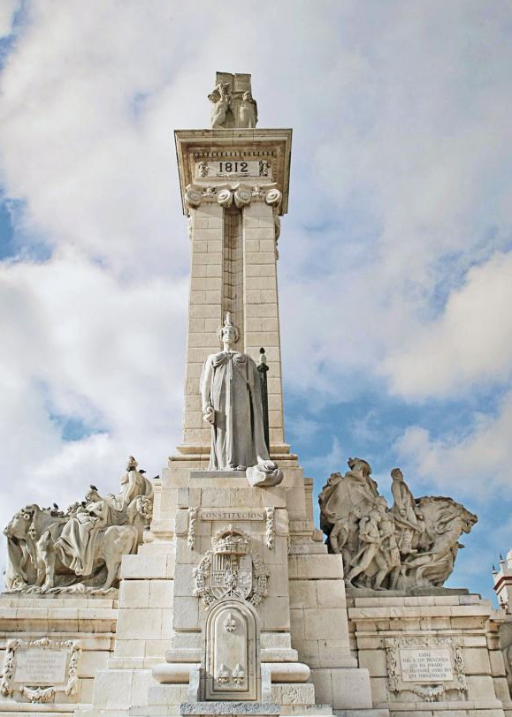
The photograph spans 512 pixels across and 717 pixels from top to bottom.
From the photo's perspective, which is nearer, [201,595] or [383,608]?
[201,595]

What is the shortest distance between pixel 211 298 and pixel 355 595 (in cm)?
698

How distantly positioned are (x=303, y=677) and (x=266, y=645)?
782mm

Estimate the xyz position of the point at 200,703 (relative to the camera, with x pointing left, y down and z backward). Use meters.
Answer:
(0.69, 4.25, -9.27)

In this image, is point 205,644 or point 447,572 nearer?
point 205,644

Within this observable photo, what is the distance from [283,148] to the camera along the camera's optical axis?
60.9ft

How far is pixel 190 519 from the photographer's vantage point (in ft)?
40.1

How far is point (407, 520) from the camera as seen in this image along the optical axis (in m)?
15.6

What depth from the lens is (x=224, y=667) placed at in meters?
10.8

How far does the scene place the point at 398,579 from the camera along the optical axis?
1496 cm

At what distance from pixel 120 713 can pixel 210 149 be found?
12.9 metres

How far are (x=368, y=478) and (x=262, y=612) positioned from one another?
513cm

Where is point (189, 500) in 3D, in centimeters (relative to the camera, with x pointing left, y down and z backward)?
(111, 237, -1247)

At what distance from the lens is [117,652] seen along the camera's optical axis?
12178 mm

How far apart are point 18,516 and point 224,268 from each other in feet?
23.3

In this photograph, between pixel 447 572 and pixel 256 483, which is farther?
pixel 447 572

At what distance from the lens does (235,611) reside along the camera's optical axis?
1140cm

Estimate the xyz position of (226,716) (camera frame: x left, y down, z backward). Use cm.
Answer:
(36, 435, -915)

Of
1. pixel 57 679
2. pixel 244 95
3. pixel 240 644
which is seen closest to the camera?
pixel 240 644

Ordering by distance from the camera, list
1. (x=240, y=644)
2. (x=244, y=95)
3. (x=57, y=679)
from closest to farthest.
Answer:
(x=240, y=644)
(x=57, y=679)
(x=244, y=95)

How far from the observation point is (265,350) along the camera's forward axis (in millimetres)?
16049

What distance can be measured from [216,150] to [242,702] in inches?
519

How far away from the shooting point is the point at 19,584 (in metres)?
14.5
